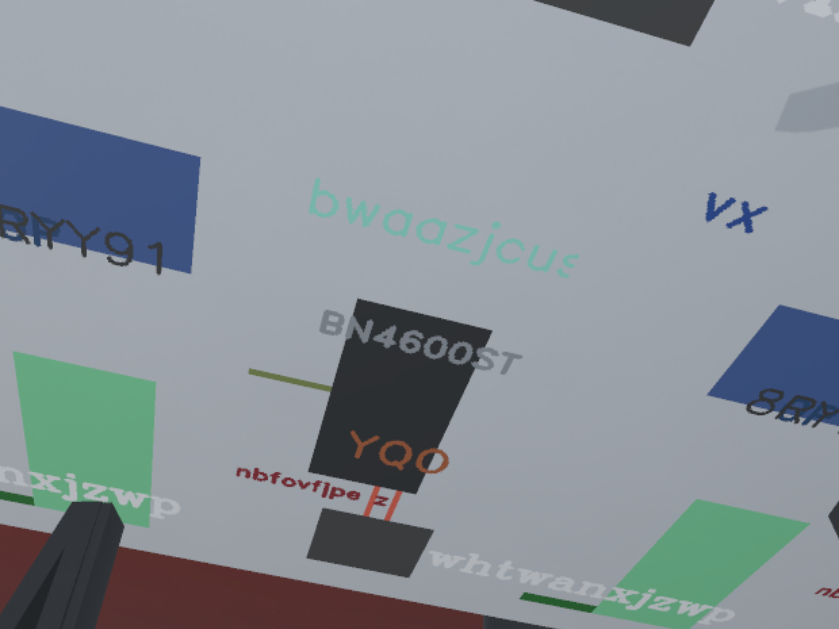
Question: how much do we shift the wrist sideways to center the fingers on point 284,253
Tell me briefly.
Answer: The side-to-side move that centers the gripper on point 284,253 is 3.6 cm to the left.

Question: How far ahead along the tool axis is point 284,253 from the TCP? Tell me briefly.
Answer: The approach depth from the fingertips to point 284,253 is about 6.7 cm.

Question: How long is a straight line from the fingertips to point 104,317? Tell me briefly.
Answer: Distance from the claw tips to point 104,317 is estimated at 11.0 cm.

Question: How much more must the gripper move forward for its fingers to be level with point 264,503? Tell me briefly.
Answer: For the fingertips to be even with point 264,503, the arm must advance 6.5 cm.

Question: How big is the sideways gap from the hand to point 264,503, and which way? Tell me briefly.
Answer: The side-to-side move that centers the gripper on point 264,503 is 5.2 cm to the left.

